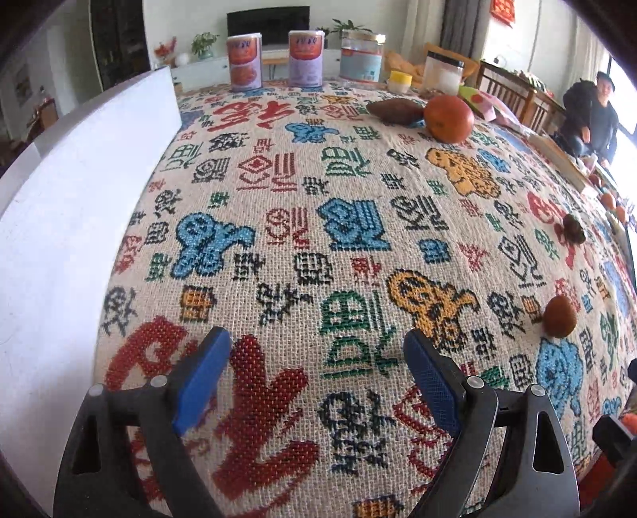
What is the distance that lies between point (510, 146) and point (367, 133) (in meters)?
0.313

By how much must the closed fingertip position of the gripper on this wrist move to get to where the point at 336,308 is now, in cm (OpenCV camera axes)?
(1.2, -1.0, 0.0)

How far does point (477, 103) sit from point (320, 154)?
0.461 m

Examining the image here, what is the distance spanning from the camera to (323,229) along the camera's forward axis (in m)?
0.163

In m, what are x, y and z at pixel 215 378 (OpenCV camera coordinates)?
(-0.043, 0.050, 0.091)

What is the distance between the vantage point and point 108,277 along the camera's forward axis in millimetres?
131

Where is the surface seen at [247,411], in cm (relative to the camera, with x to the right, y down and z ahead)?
(-3.2, 6.9, 9.7)

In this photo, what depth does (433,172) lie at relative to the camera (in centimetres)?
21.5

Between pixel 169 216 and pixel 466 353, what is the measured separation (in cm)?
22.8

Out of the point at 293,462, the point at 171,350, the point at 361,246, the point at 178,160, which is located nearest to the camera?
the point at 293,462

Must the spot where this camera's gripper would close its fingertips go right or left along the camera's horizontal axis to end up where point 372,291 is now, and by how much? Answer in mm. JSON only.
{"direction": "right", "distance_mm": 33}

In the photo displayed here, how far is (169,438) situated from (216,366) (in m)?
0.050

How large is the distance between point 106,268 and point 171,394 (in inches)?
5.05

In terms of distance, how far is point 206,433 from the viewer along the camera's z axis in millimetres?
88

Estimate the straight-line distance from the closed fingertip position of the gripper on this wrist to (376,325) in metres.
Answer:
0.033

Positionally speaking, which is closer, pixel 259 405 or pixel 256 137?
pixel 259 405

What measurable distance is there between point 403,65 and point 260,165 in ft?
7.146

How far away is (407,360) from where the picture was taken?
0.107 m

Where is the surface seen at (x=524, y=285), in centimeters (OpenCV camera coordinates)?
(16.4, 1.7, 13.9)

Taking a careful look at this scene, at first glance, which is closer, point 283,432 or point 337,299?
point 283,432

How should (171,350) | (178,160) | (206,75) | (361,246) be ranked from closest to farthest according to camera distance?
1. (171,350)
2. (361,246)
3. (178,160)
4. (206,75)

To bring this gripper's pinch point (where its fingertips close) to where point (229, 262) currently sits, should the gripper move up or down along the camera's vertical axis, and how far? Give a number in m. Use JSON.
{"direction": "up", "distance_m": 0.035}

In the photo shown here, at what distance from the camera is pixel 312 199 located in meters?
0.181

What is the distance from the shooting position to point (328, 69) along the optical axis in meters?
2.052

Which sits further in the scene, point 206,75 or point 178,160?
point 206,75

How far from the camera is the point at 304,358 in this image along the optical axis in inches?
4.50

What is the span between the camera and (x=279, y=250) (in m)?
0.152
